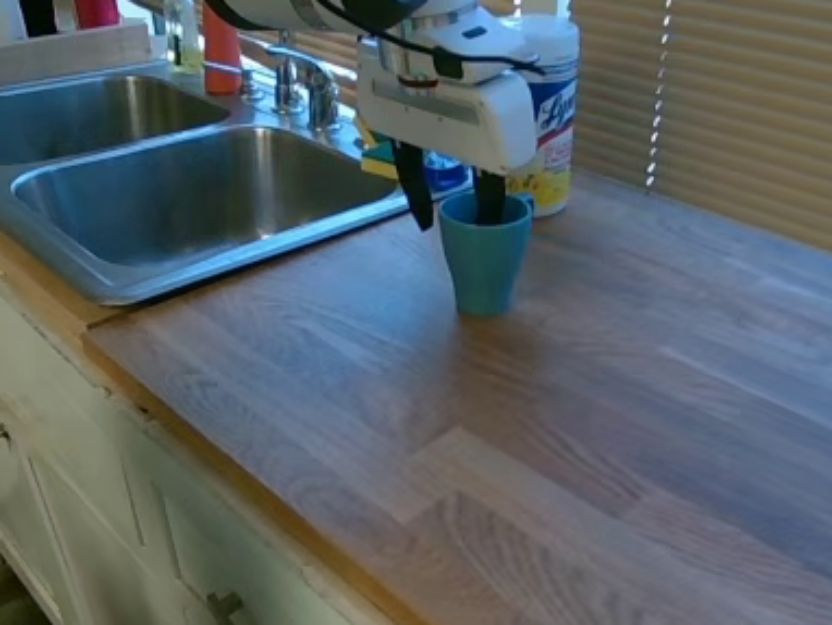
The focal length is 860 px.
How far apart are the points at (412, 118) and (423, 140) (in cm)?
2.1
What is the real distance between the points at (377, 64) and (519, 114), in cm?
15.6
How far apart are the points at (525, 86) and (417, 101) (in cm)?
11.0
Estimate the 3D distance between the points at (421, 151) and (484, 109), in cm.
14.5
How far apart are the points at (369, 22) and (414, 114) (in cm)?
16.3
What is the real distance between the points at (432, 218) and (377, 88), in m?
0.136
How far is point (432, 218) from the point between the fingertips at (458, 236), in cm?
4.0
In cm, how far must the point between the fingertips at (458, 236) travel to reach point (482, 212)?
7.0
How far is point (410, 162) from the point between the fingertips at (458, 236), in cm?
8.2
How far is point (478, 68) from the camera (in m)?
0.644
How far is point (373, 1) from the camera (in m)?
0.574
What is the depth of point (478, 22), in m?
0.678
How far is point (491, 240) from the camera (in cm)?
77.8
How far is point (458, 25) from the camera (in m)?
0.669
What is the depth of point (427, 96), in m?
0.726
